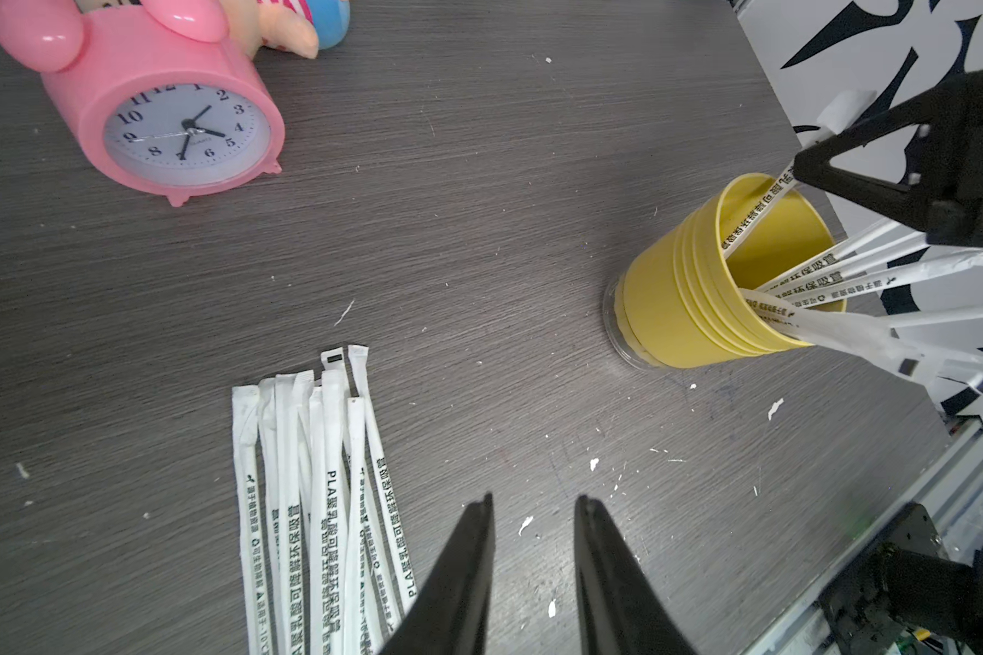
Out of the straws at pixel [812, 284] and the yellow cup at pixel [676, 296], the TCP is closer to the yellow cup.
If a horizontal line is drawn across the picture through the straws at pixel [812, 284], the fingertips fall below it.
